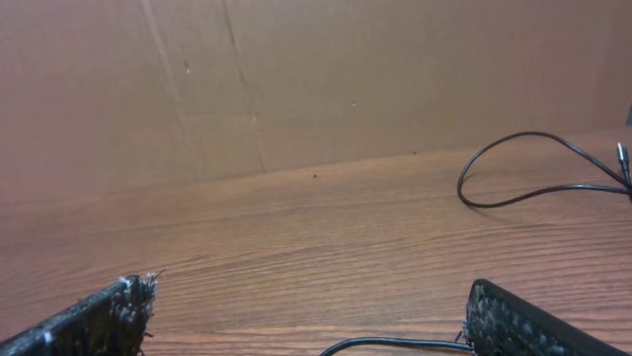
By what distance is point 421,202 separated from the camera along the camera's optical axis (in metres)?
0.46

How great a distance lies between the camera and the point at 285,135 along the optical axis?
625mm

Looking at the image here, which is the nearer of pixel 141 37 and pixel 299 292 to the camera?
pixel 299 292

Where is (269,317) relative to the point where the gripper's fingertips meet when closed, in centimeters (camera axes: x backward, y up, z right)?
(-22.9, -10.9, -4.4)

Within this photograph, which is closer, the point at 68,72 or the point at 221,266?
the point at 221,266

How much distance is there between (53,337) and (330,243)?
36.5cm

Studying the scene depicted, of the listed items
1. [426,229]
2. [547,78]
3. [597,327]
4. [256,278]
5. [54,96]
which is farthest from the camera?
[54,96]

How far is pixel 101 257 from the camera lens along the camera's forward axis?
478 mm

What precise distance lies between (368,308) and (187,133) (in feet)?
1.63

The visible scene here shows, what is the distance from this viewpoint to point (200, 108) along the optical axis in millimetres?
616

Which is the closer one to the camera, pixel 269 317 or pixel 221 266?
pixel 269 317

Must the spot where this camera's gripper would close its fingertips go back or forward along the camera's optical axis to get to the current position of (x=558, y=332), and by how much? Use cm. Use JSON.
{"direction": "back", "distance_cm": 3.1}

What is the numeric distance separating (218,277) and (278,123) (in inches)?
12.67

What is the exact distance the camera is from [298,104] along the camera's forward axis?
59.8cm

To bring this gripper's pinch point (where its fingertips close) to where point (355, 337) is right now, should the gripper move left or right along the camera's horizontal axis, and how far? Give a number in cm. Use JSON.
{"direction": "right", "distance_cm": 3.9}

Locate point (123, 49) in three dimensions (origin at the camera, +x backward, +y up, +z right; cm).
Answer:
(-58.1, 23.1, -34.6)

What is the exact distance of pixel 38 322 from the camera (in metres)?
0.38

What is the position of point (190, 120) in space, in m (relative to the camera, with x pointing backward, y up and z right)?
(-0.628, 0.110, -0.241)

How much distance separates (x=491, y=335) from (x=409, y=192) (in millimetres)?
424

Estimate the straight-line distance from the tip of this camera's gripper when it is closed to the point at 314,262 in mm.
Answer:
299

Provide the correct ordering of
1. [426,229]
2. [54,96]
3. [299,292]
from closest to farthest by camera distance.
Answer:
[299,292], [426,229], [54,96]

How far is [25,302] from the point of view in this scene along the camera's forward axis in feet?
1.36

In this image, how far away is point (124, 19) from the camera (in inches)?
22.01

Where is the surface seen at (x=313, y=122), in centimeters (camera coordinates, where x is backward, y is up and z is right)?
(-60.9, 10.3, 0.1)

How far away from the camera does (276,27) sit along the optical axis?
54.5 centimetres

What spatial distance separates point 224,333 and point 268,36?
46.3cm

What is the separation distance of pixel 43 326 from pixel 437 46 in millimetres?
595
